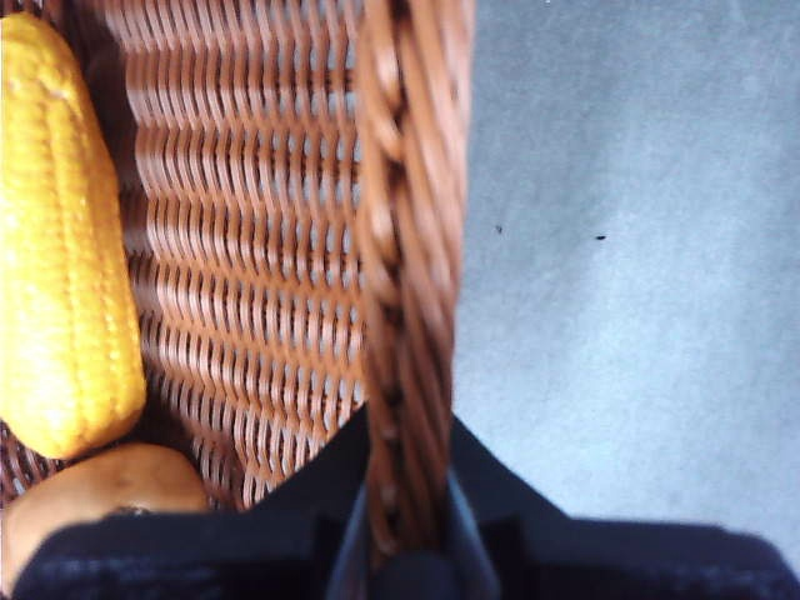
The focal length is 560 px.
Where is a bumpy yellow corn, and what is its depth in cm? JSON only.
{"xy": [63, 251], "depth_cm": 17.5}
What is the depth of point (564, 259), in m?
0.301
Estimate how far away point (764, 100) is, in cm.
28.4
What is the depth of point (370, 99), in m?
0.083
